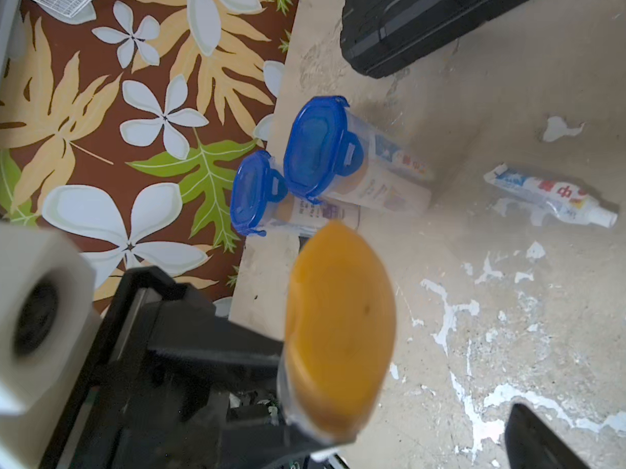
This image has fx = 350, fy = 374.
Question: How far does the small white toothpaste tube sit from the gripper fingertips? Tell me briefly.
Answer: Roughly 24.9 cm.

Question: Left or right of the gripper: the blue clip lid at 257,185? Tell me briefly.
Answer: Hmm, left.

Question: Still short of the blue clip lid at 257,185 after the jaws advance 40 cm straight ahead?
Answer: no

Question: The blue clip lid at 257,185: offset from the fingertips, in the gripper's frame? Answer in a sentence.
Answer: Shift 11.1 cm to the left, 3.9 cm down and 28.5 cm forward.

